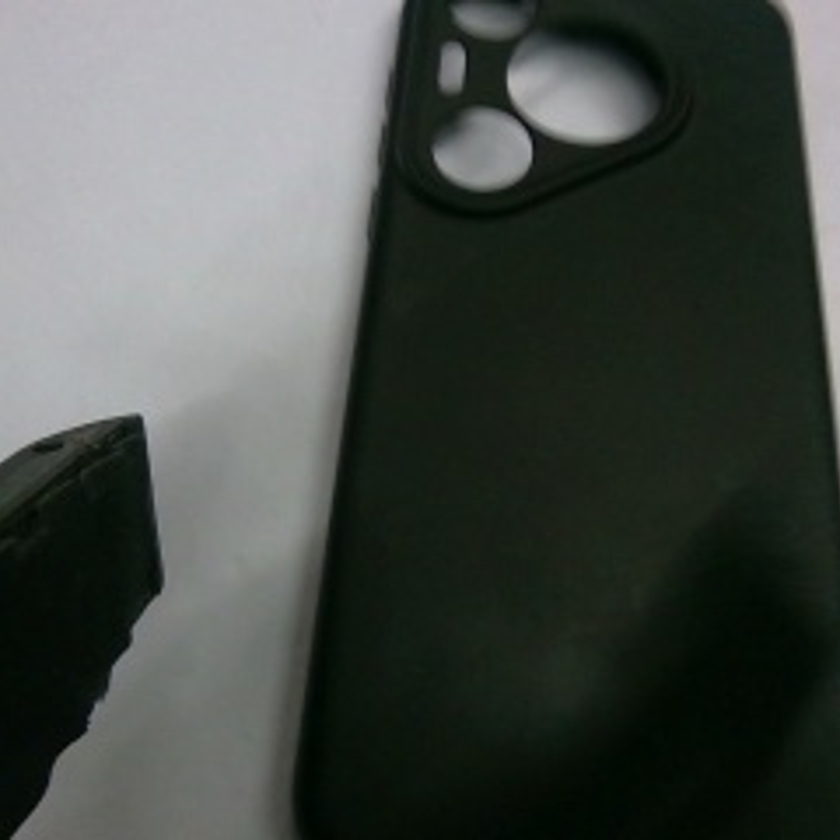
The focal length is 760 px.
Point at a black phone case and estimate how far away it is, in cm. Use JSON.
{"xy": [586, 673], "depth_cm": 9.1}
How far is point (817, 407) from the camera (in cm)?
12.3
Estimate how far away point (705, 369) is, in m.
0.123
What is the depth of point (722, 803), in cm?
8.8
